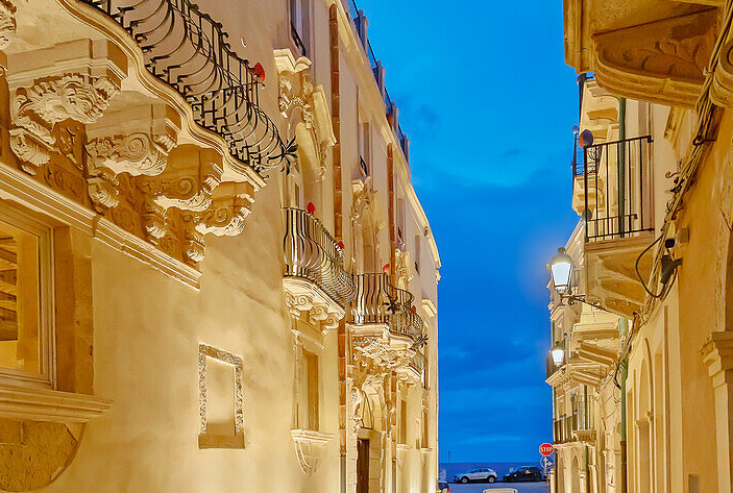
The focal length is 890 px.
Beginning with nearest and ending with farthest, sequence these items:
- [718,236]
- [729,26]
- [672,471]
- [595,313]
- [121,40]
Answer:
[729,26] → [718,236] → [121,40] → [672,471] → [595,313]

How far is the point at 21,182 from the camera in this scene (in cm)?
735

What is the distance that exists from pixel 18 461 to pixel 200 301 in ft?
14.4

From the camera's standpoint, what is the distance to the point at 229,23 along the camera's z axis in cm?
1289

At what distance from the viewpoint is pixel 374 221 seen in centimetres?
2511

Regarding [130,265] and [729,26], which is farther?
[130,265]

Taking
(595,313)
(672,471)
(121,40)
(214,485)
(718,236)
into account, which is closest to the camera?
(718,236)

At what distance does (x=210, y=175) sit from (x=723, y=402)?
595 centimetres

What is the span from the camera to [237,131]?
12.3 metres

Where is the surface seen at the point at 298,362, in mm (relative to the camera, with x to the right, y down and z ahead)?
(-1232, 2107, 16079)

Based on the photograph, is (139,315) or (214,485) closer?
(139,315)

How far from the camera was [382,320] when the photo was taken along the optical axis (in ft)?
70.2

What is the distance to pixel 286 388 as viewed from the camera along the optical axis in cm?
1488

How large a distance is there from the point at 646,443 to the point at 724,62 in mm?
9575

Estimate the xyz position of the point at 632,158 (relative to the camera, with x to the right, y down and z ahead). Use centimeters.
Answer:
(371, -122, 1245)

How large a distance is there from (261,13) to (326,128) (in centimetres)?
425

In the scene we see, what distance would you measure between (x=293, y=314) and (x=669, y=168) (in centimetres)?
804

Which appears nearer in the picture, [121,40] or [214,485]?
[121,40]

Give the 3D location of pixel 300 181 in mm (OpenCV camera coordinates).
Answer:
(-1269, -1241, 17256)

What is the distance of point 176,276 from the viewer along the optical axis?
34.0ft

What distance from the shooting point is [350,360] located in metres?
20.4

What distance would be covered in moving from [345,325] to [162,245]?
33.6 ft

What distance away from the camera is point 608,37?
7.20m
